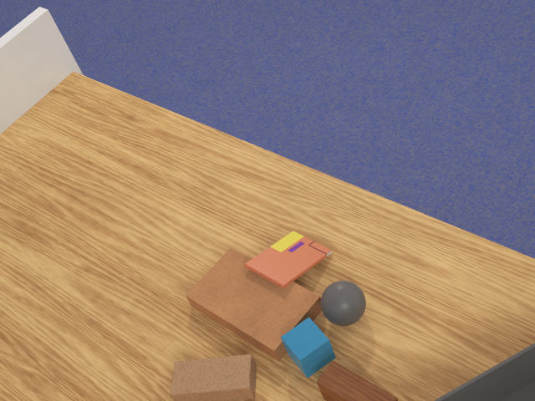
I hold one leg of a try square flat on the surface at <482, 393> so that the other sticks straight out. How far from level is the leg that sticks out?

About 0°

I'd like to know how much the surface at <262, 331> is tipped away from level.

About 0°

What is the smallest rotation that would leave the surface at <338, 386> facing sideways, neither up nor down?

About 90°

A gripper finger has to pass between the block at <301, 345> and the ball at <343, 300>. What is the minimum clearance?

About 14 mm

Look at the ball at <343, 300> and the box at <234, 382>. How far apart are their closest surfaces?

About 77 mm

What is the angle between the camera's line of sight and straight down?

About 44°

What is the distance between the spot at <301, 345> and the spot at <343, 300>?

About 57 mm

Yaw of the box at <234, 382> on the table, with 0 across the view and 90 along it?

About 2°

